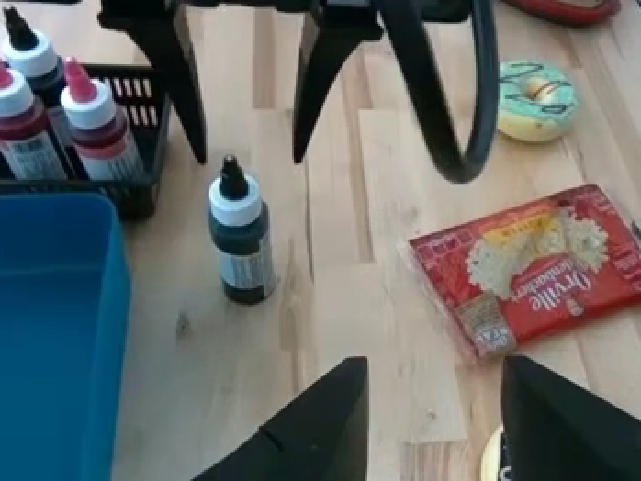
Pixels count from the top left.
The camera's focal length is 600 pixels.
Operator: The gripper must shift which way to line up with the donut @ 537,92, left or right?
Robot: right
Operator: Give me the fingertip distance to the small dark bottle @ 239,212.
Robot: 23.2 centimetres
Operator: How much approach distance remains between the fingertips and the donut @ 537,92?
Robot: 42.2 centimetres
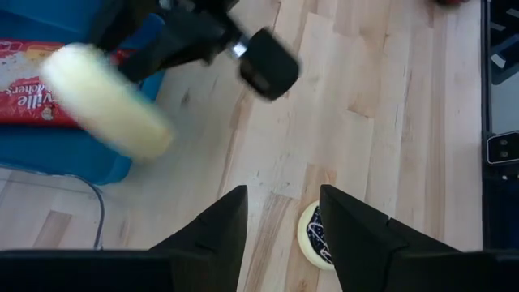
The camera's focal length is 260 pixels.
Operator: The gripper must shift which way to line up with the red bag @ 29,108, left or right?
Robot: left
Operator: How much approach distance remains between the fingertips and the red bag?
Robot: 16.8 centimetres
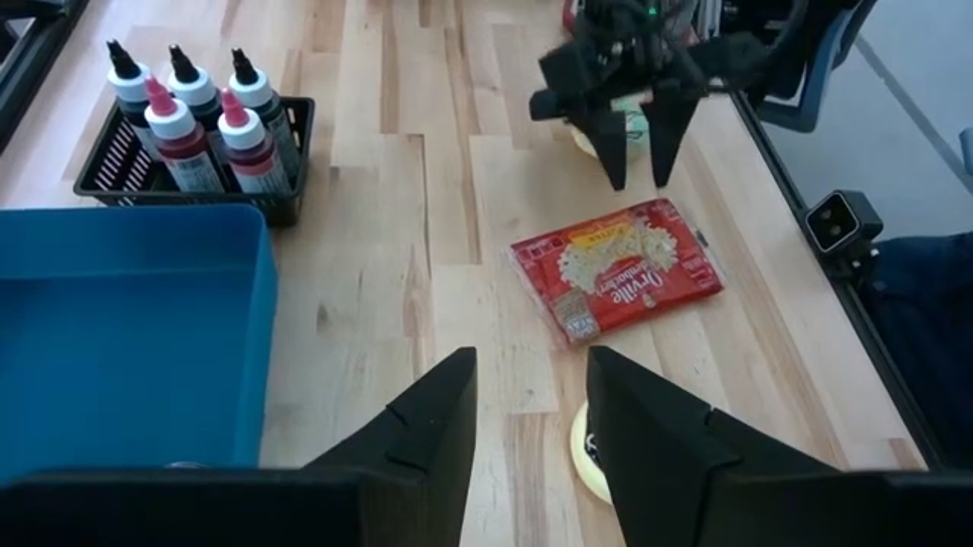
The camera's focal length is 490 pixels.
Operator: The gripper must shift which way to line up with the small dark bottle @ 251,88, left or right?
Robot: left
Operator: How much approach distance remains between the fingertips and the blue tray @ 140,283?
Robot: 24.9 centimetres
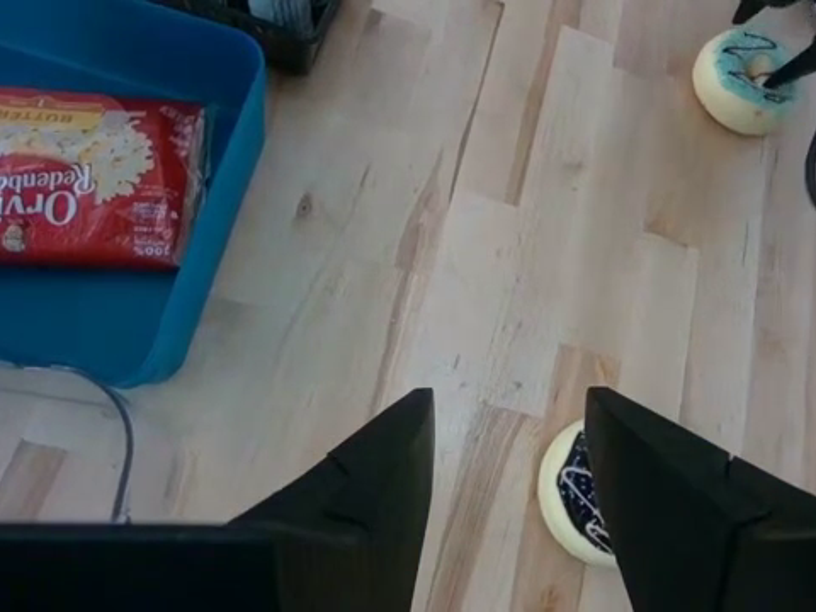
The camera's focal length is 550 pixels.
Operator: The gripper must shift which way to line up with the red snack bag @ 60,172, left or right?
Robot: left
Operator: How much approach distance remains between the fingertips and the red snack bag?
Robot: 18.8 centimetres
